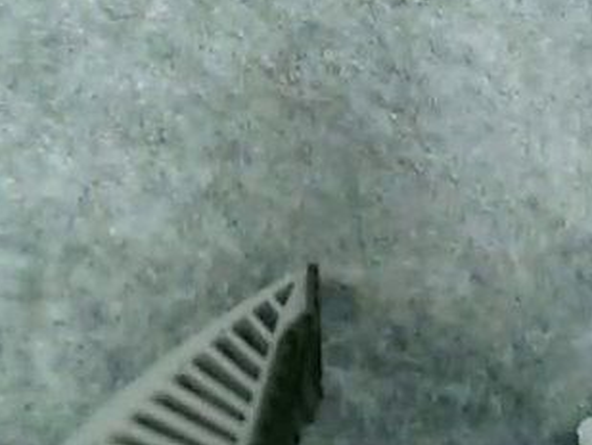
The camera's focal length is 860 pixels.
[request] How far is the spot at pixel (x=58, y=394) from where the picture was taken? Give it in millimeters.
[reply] The camera is 153 mm from the spot at pixel (x=58, y=394).
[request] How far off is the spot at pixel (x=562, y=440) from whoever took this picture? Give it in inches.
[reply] Looks like 7.1 in.
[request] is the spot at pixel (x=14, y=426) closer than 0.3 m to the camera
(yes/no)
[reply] Yes.
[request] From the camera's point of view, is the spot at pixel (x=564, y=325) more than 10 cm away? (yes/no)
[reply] Yes.
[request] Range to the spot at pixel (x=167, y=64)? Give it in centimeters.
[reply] Its depth is about 17.7 cm.
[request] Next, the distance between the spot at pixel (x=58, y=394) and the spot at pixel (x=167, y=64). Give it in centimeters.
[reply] Looks like 6.6 cm.
